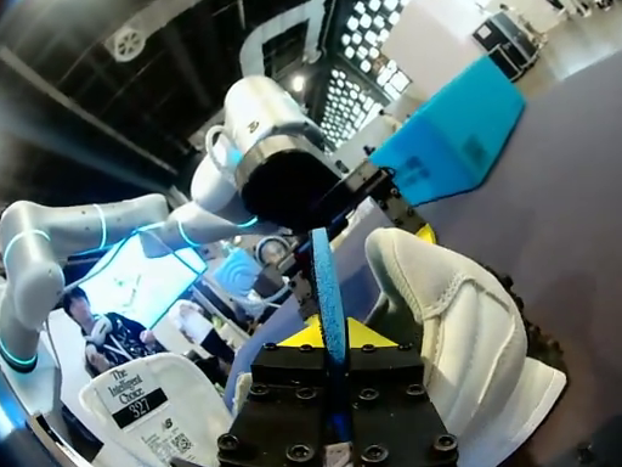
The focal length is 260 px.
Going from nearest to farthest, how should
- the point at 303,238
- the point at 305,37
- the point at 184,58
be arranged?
the point at 303,238
the point at 184,58
the point at 305,37

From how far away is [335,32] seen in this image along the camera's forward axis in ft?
17.70

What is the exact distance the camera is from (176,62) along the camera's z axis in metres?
3.71

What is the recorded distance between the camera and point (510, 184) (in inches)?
9.50

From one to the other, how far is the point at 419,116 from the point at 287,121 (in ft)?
0.62

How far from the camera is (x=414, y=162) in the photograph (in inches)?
15.53

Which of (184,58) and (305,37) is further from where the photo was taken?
(305,37)

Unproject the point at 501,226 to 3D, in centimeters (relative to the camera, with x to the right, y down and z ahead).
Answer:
(19.5, -0.6, 21.1)

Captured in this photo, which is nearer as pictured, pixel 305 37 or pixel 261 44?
pixel 261 44

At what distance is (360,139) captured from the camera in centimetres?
657.0

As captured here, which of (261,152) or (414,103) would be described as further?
(414,103)

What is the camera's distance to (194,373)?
111mm

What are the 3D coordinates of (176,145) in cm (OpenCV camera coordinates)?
(-353.6, -222.0, 571.2)

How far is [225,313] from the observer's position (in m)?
4.05

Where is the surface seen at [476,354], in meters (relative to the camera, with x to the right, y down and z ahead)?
(0.058, 0.044, 0.070)

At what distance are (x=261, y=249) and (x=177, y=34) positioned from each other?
418.4cm

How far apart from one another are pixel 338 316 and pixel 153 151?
6.72 metres

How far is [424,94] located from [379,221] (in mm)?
5885

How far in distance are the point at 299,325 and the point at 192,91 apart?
597.0cm

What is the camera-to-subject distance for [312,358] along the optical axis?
0.269 ft

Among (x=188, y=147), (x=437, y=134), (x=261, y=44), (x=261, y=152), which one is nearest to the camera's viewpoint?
(x=261, y=152)

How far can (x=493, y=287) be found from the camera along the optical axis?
0.267 feet

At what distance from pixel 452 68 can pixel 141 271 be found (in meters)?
6.14
